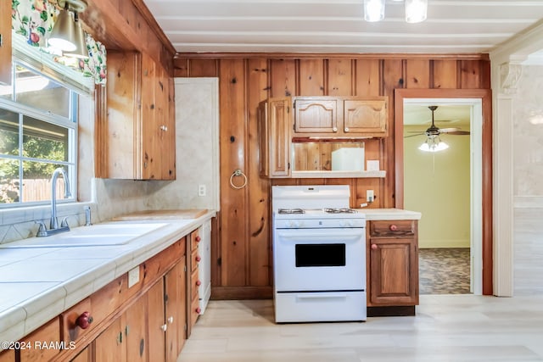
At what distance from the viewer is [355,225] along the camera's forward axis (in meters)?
2.44

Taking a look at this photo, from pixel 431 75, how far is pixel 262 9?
1.88 m

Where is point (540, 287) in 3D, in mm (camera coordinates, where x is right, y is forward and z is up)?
(2631, 2922, -1048)

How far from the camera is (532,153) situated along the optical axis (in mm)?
2943

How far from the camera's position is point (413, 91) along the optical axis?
298 centimetres

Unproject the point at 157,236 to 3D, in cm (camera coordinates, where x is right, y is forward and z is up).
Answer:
(-57, 148, -27)

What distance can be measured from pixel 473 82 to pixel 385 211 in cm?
166

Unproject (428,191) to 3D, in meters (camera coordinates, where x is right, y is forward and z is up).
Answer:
(2.82, 5.35, -0.18)

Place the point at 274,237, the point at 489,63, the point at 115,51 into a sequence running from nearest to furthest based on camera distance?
the point at 115,51
the point at 274,237
the point at 489,63

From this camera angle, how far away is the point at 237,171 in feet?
9.70

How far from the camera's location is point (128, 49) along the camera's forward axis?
204 centimetres

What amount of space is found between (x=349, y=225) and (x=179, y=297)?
4.55 feet

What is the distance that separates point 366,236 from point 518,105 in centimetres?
210

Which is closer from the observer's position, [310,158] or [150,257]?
[150,257]

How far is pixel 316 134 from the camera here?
2.78 meters

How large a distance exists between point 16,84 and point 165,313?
140 cm

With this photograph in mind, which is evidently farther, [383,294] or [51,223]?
[383,294]

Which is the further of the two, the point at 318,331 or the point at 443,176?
the point at 443,176

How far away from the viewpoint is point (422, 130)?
543cm

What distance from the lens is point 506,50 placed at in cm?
277

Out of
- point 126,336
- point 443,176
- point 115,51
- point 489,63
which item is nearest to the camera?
point 126,336

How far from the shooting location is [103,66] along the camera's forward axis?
6.35 ft

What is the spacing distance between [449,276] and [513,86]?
2214 millimetres
